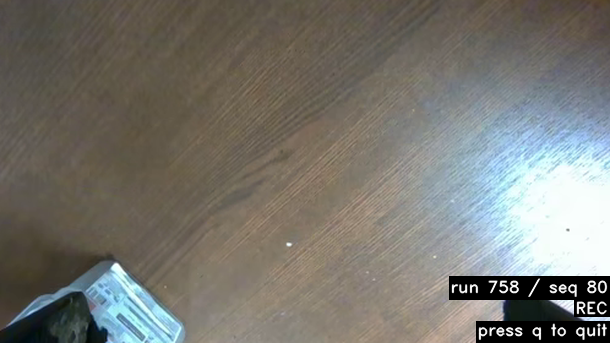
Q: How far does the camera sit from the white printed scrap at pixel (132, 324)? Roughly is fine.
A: 0.34 m
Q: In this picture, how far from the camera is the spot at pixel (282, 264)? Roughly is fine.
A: 0.38 m
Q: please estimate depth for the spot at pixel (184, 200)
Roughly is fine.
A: 0.36 m
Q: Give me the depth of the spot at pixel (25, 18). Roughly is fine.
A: 0.33 m
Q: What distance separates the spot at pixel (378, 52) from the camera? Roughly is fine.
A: 0.33 m
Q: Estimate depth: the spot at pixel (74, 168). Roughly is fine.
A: 0.36 m
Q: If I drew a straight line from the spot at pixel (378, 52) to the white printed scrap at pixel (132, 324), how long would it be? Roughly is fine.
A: 0.32 m
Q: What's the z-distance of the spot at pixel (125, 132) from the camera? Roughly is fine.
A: 0.35 m
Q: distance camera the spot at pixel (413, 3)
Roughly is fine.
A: 0.32 m
